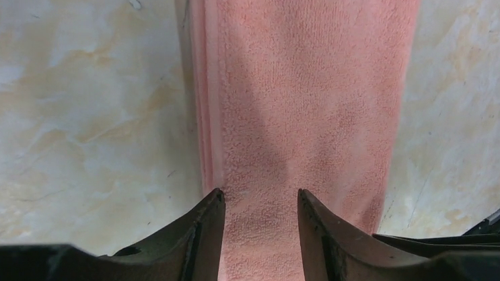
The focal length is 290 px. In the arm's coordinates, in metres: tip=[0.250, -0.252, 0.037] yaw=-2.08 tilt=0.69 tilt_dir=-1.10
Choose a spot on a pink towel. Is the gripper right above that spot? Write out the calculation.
Pink towel: at (302, 58)
Going straight down, the gripper lands at: (250, 187)
Error right in the picture ~ 0.032 m
Error up in the picture ~ 0.068 m
Picture right, in the arm's axes = (cos(yaw), sin(yaw)) = (cos(-2.08), sin(-2.08)) = (-0.487, -0.873)
Picture up, in the arm's axes = (-sin(yaw), cos(yaw)) = (0.873, -0.487)
Move = error right * picture right + error up * picture up = 0.032 * (-0.487, -0.873) + 0.068 * (0.873, -0.487) = (0.044, -0.061) m
Target = tip + move = (0.250, -0.252) + (0.044, -0.061) = (0.294, -0.313) m
Length of the move = sqrt(0.044**2 + (-0.061)**2) = 0.075 m
Lined up (within 0.02 m)? 0.075 >= 0.02, so no
